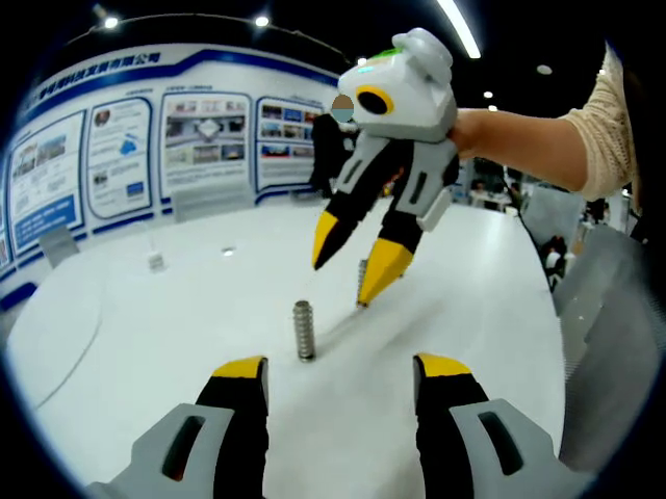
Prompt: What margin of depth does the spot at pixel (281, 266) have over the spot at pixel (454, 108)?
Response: 24.8 centimeters

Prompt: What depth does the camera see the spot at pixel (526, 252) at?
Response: 45.7 centimeters

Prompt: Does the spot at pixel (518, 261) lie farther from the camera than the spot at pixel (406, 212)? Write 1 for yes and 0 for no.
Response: 1

